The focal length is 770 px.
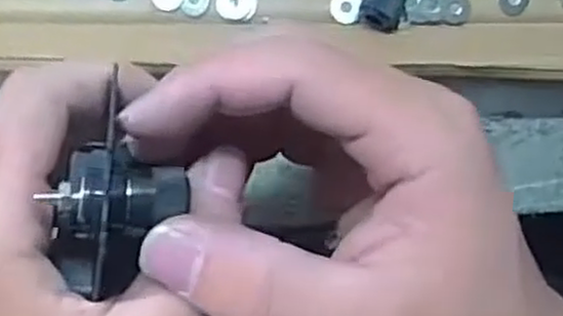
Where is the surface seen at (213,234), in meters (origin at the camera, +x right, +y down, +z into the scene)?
(-0.016, 0.018, 0.183)

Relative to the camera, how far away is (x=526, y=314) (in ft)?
0.659

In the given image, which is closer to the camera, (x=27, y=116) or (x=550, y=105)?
(x=27, y=116)

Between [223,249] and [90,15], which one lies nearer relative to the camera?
[223,249]

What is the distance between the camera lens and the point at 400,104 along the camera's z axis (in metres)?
0.186

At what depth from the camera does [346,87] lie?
18.7 cm

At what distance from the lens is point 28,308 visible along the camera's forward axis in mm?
192

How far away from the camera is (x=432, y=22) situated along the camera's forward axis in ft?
0.946

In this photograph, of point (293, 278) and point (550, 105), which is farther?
point (550, 105)

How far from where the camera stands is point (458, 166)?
7.37 inches

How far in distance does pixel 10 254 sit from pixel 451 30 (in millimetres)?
176

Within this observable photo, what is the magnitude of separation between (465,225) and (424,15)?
0.401ft

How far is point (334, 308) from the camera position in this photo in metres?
0.179

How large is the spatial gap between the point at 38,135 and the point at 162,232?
0.042 m

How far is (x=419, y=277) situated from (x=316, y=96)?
0.050 meters

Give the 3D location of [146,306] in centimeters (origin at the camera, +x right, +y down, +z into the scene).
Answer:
(-3.4, 3.7, 19.6)

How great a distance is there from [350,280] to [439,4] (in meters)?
0.145

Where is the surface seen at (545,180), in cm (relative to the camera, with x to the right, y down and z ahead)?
(10.2, 0.9, 29.3)

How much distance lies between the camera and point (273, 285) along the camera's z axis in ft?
0.588

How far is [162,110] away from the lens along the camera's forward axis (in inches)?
7.40
